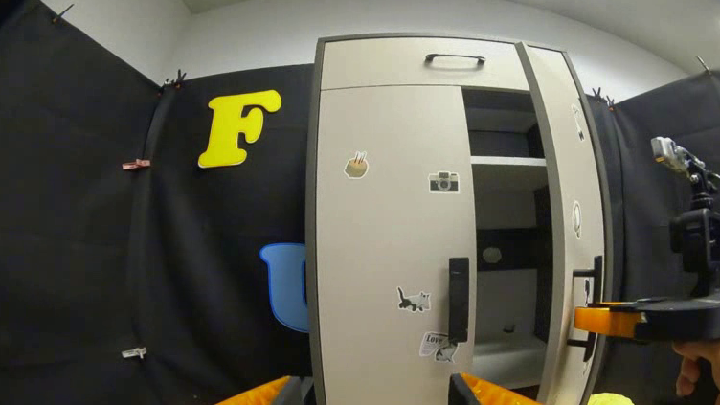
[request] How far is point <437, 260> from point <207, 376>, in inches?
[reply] 36.3 in
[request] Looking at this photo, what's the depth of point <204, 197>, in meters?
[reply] 0.902 m
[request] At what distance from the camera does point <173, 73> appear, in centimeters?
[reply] 107.0 cm
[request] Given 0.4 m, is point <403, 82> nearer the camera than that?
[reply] nope
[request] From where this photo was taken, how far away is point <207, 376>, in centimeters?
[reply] 79.9 cm
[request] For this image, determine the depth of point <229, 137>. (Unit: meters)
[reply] 0.942 m
